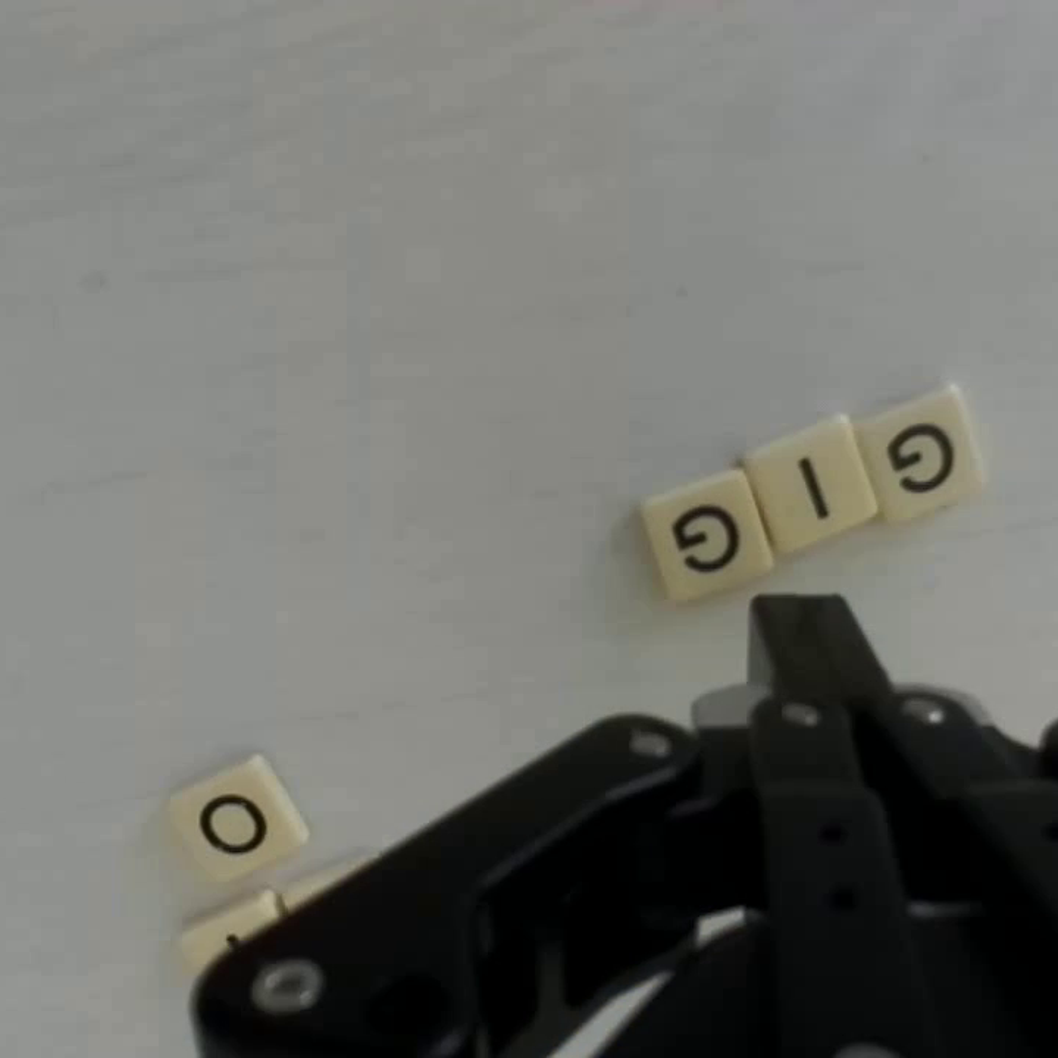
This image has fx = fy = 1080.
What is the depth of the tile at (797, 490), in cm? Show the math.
True size ≈ 1.9 cm
Edge pixels: (758, 505), (863, 466)
Size in the image = √((863 − 758)² + (505 − 466)²) = 112 px
Distance from the camera = focal length × true size ÷ size in the image = 1080 × 1.9 ÷ 112 = 18.3 cm
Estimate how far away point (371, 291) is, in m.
0.166
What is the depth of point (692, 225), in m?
0.168
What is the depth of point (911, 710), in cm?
13.0
